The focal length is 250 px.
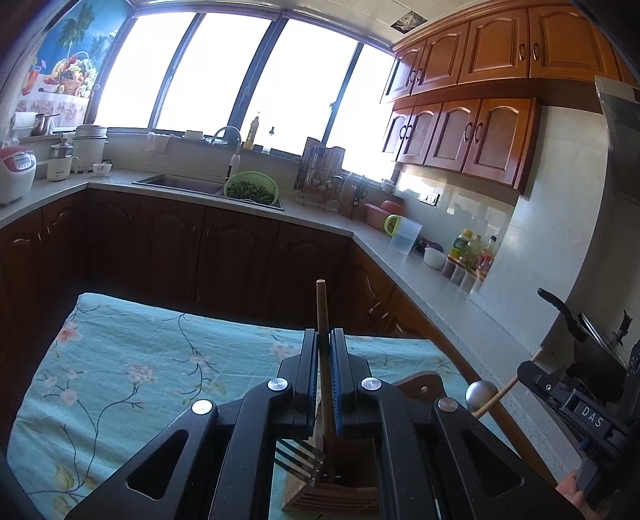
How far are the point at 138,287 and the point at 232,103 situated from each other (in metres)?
1.475

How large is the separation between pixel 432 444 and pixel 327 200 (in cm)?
179.6

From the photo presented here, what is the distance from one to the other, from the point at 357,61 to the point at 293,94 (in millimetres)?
662

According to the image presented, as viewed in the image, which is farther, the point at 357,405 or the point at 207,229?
the point at 207,229

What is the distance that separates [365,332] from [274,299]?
61.4 centimetres

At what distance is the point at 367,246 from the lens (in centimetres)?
113.5

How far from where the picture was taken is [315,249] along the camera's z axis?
1.330 metres

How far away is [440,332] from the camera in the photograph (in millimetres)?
598

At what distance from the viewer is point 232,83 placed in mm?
1407

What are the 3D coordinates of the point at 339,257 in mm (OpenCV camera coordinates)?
(101, -96, 1386)

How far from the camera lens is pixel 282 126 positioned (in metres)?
1.687

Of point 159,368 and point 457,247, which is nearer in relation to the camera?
point 159,368

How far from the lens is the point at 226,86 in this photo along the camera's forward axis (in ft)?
4.606

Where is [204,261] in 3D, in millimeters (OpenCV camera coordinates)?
(-615, -67, 1205)

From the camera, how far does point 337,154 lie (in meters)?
1.625

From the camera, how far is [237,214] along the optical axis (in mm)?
1144

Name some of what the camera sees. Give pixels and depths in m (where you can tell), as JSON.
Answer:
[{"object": "floral tablecloth", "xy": [140, 360], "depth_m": 0.279}, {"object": "thin brown wooden handle", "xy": [321, 304]}, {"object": "fork", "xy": [298, 460], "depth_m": 0.107}]
